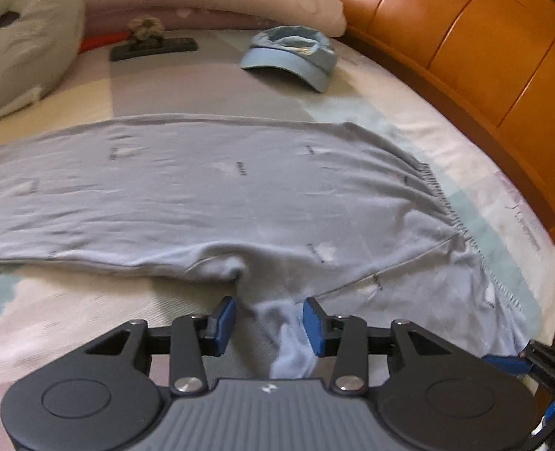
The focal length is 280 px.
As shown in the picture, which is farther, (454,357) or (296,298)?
(296,298)

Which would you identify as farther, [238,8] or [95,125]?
[238,8]

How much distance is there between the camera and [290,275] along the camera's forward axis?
0.177 metres

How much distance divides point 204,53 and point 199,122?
250 millimetres

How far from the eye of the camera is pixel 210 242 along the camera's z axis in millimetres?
177

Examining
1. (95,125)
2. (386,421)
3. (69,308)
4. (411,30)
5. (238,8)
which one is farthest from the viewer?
(411,30)

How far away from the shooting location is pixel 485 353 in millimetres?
192

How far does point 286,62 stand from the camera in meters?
0.379

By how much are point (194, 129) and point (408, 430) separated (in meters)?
0.287

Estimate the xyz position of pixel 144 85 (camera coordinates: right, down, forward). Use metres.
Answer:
(-0.176, -0.192, 0.305)

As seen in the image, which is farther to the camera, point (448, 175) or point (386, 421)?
point (448, 175)

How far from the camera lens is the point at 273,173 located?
0.249 m

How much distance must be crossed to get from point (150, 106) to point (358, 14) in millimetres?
834

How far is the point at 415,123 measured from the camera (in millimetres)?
461

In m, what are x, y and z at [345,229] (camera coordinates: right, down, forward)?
(0.058, 0.003, 0.228)

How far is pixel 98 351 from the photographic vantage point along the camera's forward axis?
0.067 metres

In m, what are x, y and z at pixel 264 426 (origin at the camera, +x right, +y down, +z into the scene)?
(-0.002, 0.042, 0.047)

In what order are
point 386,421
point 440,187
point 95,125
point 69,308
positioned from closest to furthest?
point 386,421, point 69,308, point 95,125, point 440,187

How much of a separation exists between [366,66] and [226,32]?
0.374 meters

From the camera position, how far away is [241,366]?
14.4 centimetres

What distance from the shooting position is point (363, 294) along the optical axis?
191 mm

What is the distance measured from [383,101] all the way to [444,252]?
36.8cm

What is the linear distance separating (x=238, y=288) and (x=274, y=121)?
214 mm
